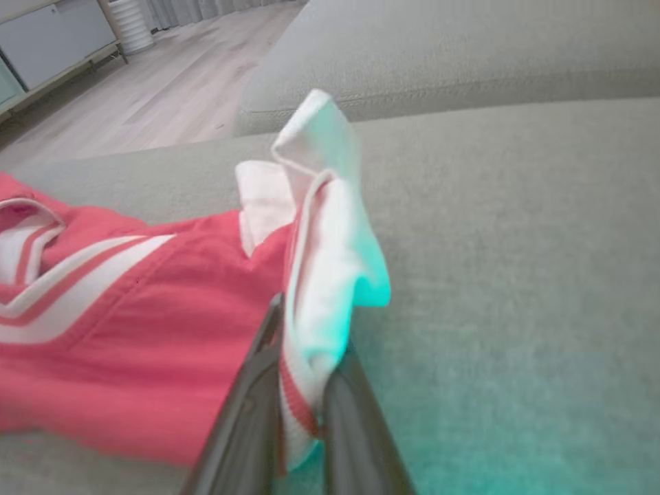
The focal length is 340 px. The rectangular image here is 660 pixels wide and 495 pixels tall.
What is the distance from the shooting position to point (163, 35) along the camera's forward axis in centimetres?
304.4

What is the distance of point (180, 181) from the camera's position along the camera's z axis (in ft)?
0.690

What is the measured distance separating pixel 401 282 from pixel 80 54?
9.234 ft

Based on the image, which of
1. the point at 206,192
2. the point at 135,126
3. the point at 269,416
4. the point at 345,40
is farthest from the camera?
the point at 135,126

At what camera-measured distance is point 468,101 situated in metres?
0.364

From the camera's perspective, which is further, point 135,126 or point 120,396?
point 135,126

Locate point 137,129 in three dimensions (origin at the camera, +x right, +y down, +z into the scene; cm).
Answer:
(-82.6, -50.9, 142.3)

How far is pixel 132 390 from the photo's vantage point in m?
0.095

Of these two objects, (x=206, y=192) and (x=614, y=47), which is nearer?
(x=206, y=192)

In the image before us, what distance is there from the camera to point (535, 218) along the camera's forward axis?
13.7cm

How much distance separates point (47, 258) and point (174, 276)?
3.28 inches

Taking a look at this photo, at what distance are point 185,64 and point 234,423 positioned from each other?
2.468 metres

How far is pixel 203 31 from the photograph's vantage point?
274.3 cm

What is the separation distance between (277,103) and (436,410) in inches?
15.58

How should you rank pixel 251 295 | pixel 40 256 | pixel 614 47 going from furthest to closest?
pixel 614 47 → pixel 40 256 → pixel 251 295

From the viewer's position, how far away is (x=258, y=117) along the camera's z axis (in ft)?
1.372

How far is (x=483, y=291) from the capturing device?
11.4cm

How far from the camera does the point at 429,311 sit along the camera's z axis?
4.35 inches

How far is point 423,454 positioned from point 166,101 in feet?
6.251

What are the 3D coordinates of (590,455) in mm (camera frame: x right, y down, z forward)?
(60, 48, 77)

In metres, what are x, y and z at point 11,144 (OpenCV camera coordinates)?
(-1.673, -0.551, 1.636)

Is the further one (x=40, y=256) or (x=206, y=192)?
(x=206, y=192)

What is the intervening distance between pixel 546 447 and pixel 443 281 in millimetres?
55
